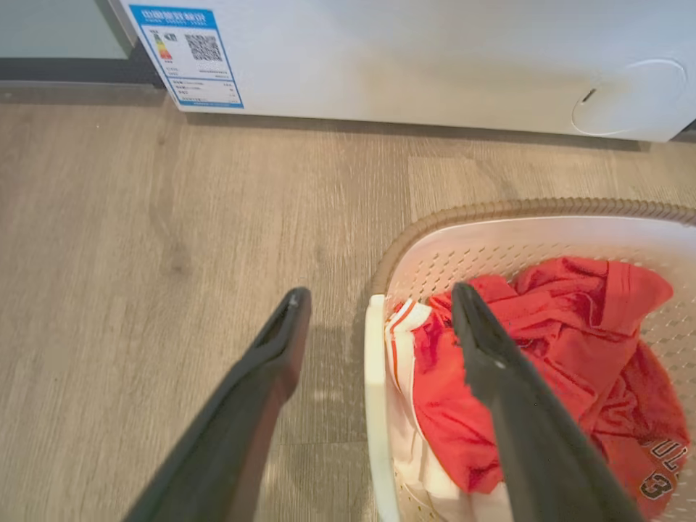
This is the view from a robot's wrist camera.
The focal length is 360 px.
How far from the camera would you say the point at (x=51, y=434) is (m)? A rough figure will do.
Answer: 0.32 m
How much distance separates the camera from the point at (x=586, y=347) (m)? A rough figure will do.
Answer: 0.27 m
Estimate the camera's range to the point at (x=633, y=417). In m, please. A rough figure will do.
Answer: 0.28 m
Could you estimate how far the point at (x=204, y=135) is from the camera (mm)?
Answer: 428 mm
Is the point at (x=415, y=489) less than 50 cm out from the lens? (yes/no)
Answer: yes
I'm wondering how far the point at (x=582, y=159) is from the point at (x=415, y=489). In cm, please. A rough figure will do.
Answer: 43 cm
